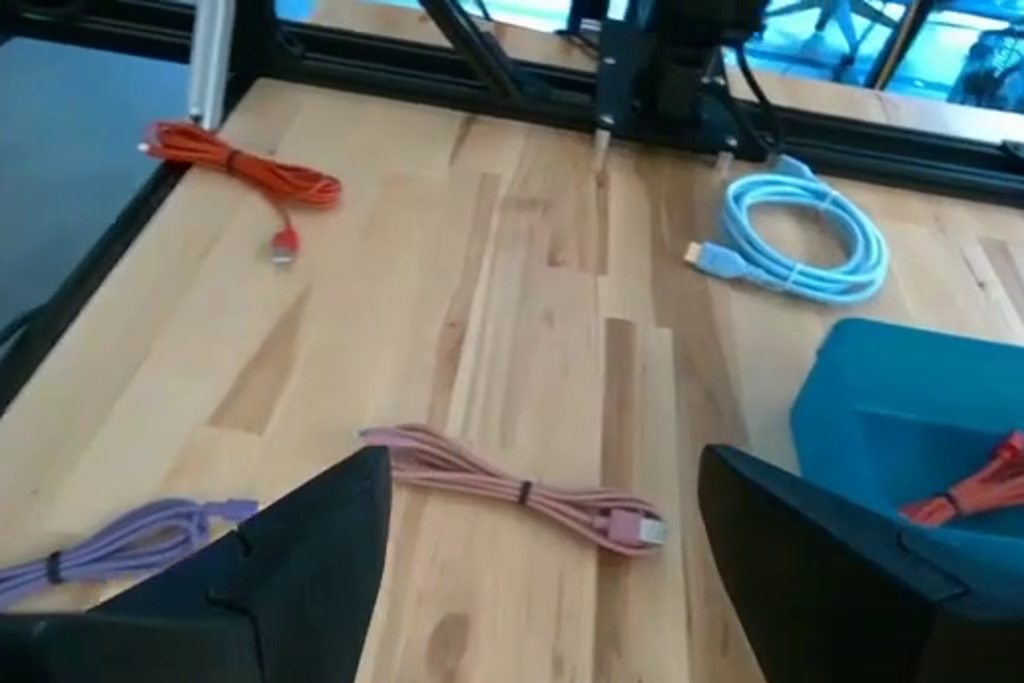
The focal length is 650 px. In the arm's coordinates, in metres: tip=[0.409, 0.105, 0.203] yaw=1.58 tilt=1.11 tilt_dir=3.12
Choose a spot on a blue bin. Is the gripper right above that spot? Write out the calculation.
Blue bin: at (917, 397)
Going straight down, the gripper lands: below the picture
Gap right in the picture ≈ 0.252 m
Gap up in the picture ≈ 0.181 m
Picture right, in the arm's axes = (cos(yaw), sin(yaw)) = (cos(1.58), sin(1.58)) = (-0.009, 1.000)
Picture up, in the arm's axes = (-sin(yaw), cos(yaw)) = (-1.000, -0.009)
Move = gap right × picture right + gap up × picture up = 0.252 × (-0.009, 1.000) + 0.181 × (-1.000, -0.009) = (-0.183, 0.250) m
Target = tip + move = (0.409, 0.105) + (-0.183, 0.250) = (0.226, 0.355) m
Length of the move = √((-0.183)² + 0.250²) = 0.310 m
Lined up (within 0.02 m)? 0.310 ≥ 0.02, so no
